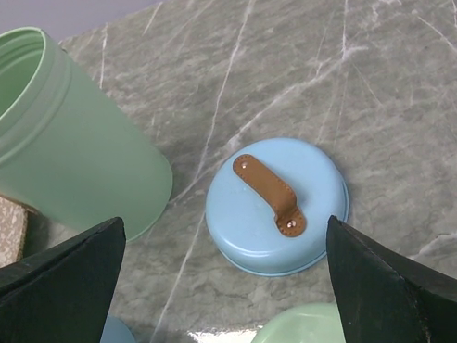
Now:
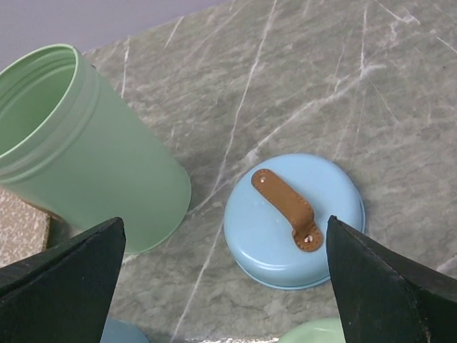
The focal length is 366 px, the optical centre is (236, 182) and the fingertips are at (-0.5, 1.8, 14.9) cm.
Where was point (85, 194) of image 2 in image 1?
[61, 184]
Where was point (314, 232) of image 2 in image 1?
[297, 216]
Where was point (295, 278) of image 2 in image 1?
[279, 264]
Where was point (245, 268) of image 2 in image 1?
[228, 256]
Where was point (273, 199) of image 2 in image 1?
[255, 185]
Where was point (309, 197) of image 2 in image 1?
[291, 182]
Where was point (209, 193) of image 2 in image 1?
[191, 181]
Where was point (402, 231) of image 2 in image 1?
[386, 213]
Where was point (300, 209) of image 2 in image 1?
[282, 194]
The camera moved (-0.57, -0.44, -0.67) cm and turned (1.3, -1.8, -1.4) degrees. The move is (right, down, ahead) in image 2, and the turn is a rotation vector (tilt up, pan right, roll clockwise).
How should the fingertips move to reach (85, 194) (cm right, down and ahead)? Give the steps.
In image 1: (61, 184)
Lens distortion: small, but the parallax is too slight for a reliable depth
Estimated depth ≈ 25.7 cm
Right of the camera = (x - centre x) · depth / focal length = (85 - 236) · 25.7 / 366 = -10.6 cm
Down from the camera = (y - centre y) · depth / focal length = (194 - 182) · 25.7 / 366 = 0.8 cm
Offset = (right, down, depth) - fingertips = (-10.6, 0.8, 25.7) - (-0.5, 1.8, 14.9) = (-10.1, -1.0, 10.8) cm
Is that point where the fingertips would close? no
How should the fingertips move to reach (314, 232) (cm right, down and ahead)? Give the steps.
In image 1: (297, 216)
Lens distortion: small
Without the rotation = (297, 216) rotated by (-1.3, 1.8, 1.4) degrees = (308, 226)
Shift in x = 308 - 314 = -6 px, too small to triangulate
Estimated depth ≈ 25.3 cm
Right of the camera = (x - centre x) · depth / focal length = (314 - 236) · 25.3 / 366 = 5.4 cm
Down from the camera = (y - centre y) · depth / focal length = (232 - 182) · 25.3 / 366 = 3.5 cm
Offset = (right, down, depth) - fingertips = (5.4, 3.5, 25.3) - (-0.5, 1.8, 14.9) = (5.9, 1.7, 10.4) cm
Is that point where the fingertips would close? no
